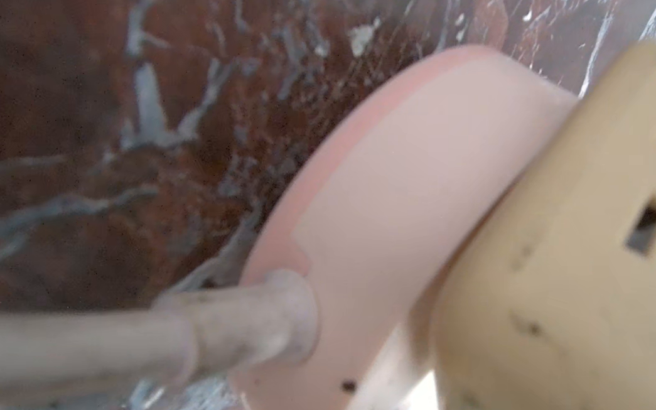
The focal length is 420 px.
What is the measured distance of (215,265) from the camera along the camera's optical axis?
0.273ft

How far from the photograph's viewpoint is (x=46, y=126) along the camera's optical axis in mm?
59

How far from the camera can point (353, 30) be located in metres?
0.082

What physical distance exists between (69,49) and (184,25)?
14 mm

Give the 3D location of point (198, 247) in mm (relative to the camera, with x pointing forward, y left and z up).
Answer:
(80, 22, -7)

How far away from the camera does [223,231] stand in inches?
3.22

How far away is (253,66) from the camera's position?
7.2cm

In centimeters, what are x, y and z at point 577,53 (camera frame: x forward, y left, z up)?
(15.5, -9.9, 5.7)

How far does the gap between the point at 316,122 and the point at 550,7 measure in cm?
9.6

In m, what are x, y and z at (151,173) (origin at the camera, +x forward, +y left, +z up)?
(0.069, 0.025, 0.004)

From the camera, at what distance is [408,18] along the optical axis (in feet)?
0.295

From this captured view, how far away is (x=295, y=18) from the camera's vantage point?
0.241 ft

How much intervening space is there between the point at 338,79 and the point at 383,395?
5.5 centimetres

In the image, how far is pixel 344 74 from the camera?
8.5cm

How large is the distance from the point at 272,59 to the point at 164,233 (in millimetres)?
32

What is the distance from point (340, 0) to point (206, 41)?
0.084 feet

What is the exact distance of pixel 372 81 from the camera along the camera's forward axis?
0.295ft

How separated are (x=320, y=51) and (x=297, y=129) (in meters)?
0.014
